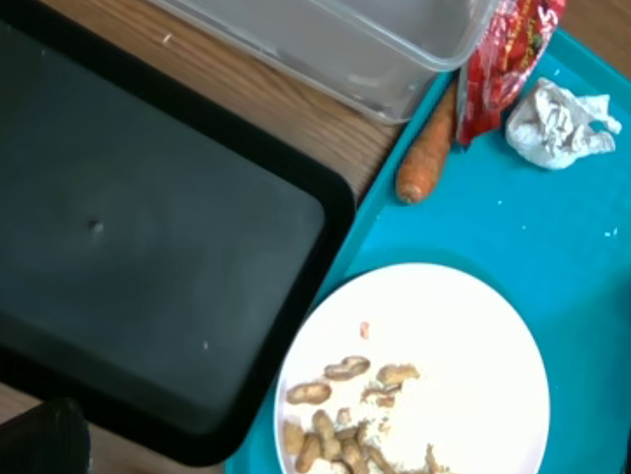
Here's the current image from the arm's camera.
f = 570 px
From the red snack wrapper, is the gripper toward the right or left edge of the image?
left
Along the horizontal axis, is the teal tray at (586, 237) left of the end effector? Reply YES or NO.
NO.
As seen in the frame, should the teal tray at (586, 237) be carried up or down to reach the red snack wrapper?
up
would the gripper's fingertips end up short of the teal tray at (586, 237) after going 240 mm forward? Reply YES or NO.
YES.
